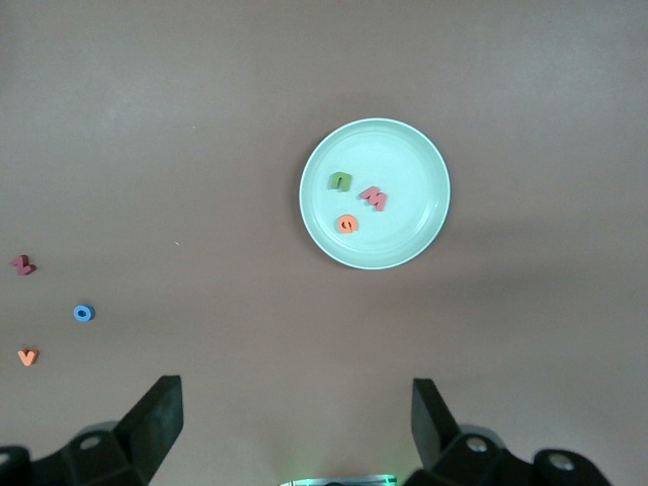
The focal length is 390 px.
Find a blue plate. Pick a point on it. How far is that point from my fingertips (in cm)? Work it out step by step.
Where the fingertips would meet: at (300, 387), depth ≈ 16.4 cm
Blue plate: at (386, 154), depth ≈ 51.8 cm
Ahead = object depth - fingertip depth = 51.8 - 16.4 = 35.4 cm
Right of the fingertips ≈ 9.0 cm
Down from the fingertips ≈ -17.9 cm
Total distance = √(ahead² + right² + down²) = √(35.4² + 9.0² + (-17.9)²) = 40.7 cm
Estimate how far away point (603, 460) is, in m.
0.653
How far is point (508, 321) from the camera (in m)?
0.588
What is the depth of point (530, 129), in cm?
52.2
